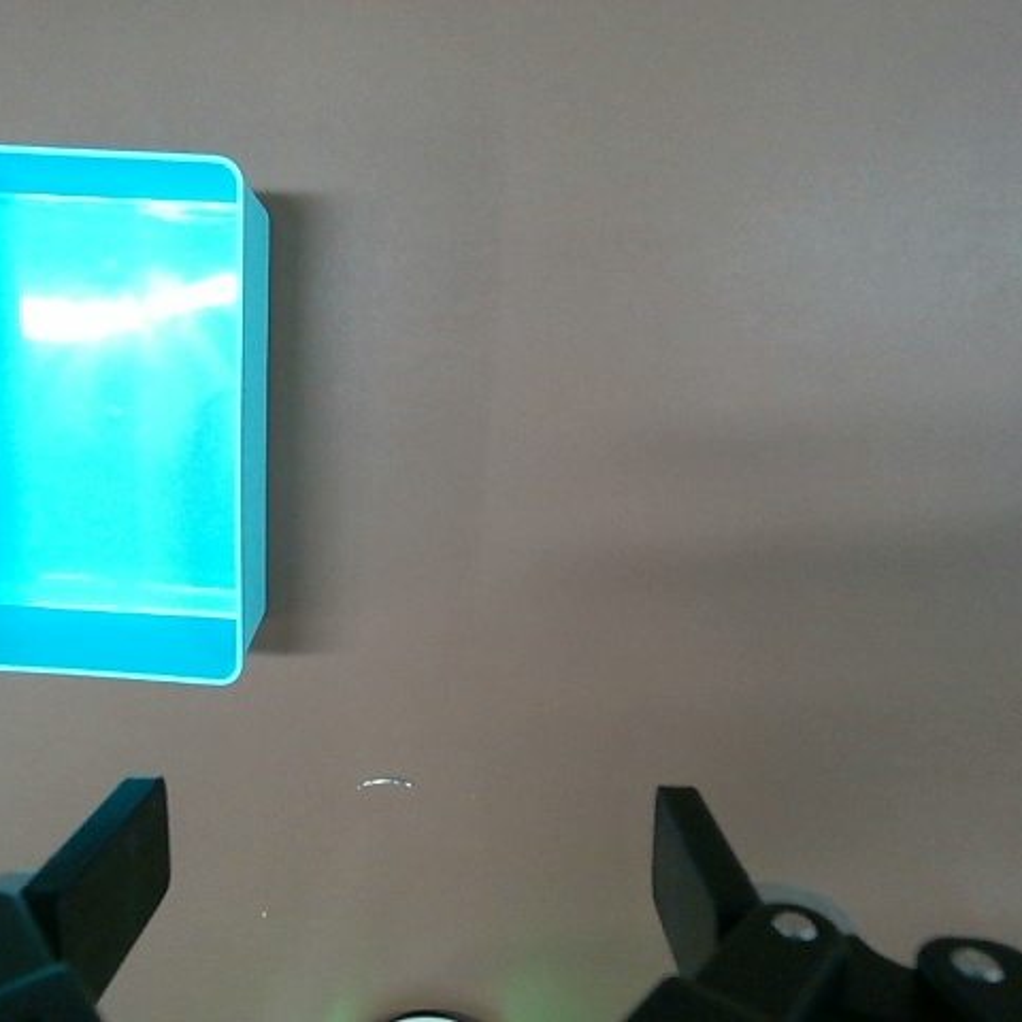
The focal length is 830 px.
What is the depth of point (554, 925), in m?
0.678
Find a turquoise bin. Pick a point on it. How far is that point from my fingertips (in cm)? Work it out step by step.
Where the fingertips would meet: pixel (412, 832), depth: about 16.4 cm
Turquoise bin: pixel (58, 307), depth: about 58.3 cm
Forward = object depth - fingertip depth = 58.3 - 16.4 = 41.9 cm
Right of the fingertips: about -27.8 cm
Down from the fingertips: about -21.3 cm
Straight-line distance = sqrt(forward^2 + right^2 + down^2) = sqrt(41.9^2 + (-27.8)^2 + (-21.3)^2) = 54.6 cm
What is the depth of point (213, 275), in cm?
57.8
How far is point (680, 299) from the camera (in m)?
0.579
